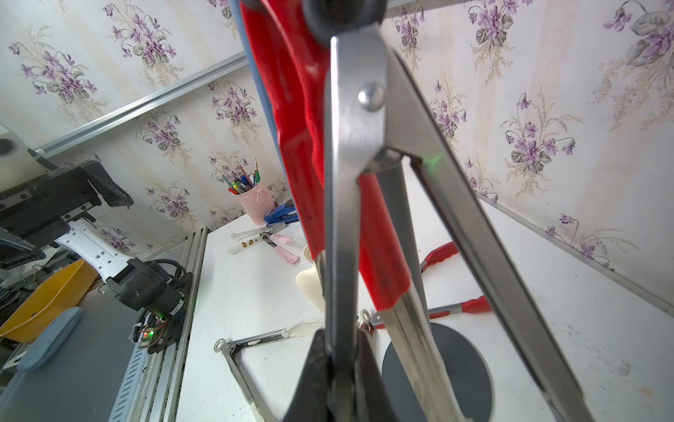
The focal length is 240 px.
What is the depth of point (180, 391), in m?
0.45
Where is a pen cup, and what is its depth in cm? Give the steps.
Position in the image: (256, 201)
Edges: (245, 212), (271, 195)
Size in pixels = sqrt((271 - 245)^2 + (212 - 195)^2) = 31 px
Physical size ≈ 8.9 cm
Distance = focal length * physical size / size in pixels = 240 * 8.9 / 31 = 68.9 cm
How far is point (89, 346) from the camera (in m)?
0.60
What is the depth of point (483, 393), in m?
0.30
